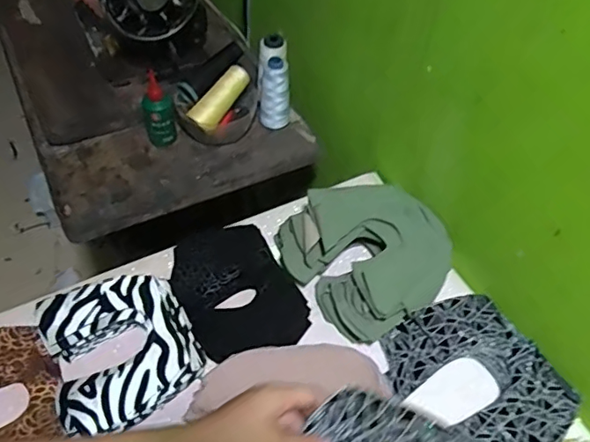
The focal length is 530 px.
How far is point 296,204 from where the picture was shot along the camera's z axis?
2.340ft

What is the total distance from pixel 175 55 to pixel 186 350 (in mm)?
489

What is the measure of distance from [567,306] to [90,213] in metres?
0.59

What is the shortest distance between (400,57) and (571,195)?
28.1 cm

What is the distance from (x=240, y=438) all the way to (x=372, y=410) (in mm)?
111

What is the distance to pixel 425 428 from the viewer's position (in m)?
0.42

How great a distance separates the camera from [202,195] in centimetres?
75.3

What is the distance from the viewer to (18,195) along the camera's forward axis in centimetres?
170.2

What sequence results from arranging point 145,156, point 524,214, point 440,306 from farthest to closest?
point 145,156 > point 440,306 > point 524,214

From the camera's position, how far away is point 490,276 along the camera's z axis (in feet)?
2.04

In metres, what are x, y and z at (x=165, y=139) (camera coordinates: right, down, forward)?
(-0.192, -0.121, 0.787)

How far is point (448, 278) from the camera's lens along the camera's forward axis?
62.1cm

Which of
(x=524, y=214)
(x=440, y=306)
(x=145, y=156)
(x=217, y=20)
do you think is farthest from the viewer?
(x=217, y=20)

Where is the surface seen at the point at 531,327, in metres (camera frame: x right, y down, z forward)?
(0.262, 0.119, 0.584)

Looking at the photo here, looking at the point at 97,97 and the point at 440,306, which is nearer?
the point at 440,306

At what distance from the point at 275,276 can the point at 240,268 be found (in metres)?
0.04

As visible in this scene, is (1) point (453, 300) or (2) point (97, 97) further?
(2) point (97, 97)

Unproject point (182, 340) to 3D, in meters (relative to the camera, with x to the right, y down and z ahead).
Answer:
(-0.120, 0.128, 0.568)

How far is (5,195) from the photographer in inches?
67.30

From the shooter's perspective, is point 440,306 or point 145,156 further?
point 145,156

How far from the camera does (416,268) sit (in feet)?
1.98

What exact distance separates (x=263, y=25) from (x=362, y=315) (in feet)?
1.87

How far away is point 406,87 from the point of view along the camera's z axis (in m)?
0.67
